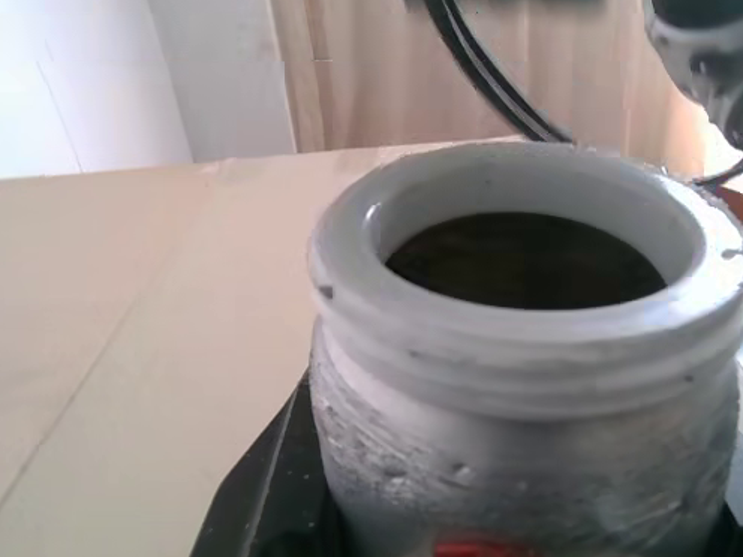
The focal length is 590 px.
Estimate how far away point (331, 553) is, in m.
0.063
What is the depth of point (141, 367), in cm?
37.0
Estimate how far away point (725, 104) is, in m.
0.242
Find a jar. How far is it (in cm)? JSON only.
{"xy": [559, 467], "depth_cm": 5.3}
